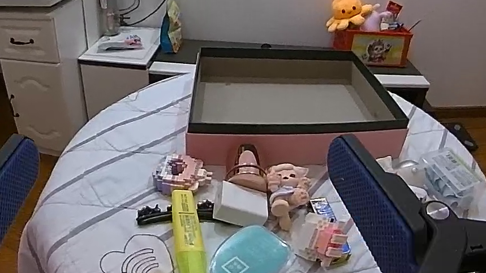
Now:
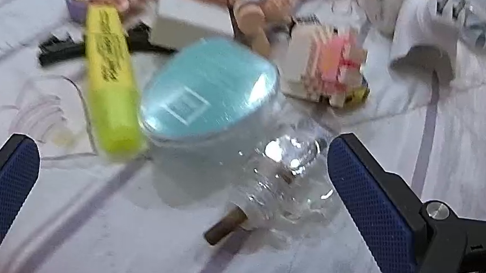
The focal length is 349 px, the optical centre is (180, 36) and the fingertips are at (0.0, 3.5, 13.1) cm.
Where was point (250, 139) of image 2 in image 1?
out of view
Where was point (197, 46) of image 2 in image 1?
[245, 231]
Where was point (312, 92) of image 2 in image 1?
[311, 257]
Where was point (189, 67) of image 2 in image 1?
[239, 244]
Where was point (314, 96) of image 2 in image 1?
[313, 259]
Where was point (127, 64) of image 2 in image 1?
[199, 235]
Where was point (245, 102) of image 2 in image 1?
[270, 268]
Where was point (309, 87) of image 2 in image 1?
[309, 254]
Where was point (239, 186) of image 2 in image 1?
out of view
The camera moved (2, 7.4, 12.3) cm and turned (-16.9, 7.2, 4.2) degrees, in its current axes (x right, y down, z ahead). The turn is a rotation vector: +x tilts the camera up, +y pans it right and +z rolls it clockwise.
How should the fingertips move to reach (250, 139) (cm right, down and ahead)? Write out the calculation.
In image 1: out of view, so can't triangulate
Depth by eye ≈ 16.4 cm
Right of the camera ≈ 3.5 cm
Down from the camera ≈ 5.1 cm
Offset = (right, down, depth) − fingertips = (3.5, 5.1, 16.4) − (0.0, 3.5, 13.1) = (3.5, 1.6, 3.3) cm
Would closing now pinch that exact spot? no
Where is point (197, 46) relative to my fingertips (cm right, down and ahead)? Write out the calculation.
In image 1: (245, 231)
Lens distortion: too large to triangulate
Depth by eye ≈ 18.1 cm
Right of the camera = (x − centre x) × depth / focal length = (197 − 180) × 18.1 / 349 = 0.9 cm
Down from the camera = (y − centre y) × depth / focal length = (46 − 36) × 18.1 / 349 = 0.5 cm
Offset = (right, down, depth) − fingertips = (0.9, 0.5, 18.1) − (0.0, 3.5, 13.1) = (0.9, -3.0, 5.0) cm
Would closing now pinch that exact spot? no
